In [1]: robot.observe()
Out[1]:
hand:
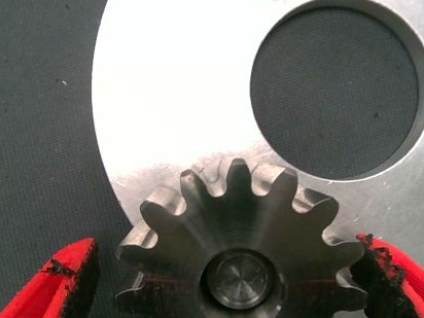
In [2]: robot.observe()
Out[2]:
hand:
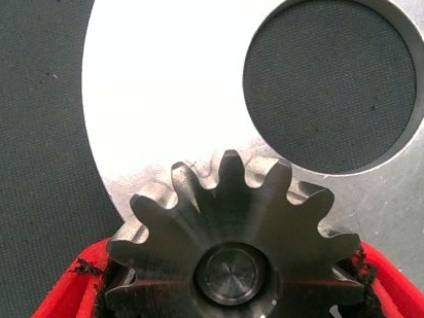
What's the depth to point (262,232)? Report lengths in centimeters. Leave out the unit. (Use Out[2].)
7.3
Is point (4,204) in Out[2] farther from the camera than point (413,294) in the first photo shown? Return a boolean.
true
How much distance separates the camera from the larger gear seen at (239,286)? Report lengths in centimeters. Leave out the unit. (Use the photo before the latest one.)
8.2
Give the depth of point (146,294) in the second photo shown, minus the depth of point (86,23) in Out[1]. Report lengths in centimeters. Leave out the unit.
-4.2
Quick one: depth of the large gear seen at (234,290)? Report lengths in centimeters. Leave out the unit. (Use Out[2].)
7.6
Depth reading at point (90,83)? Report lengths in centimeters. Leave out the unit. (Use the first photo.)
11.6
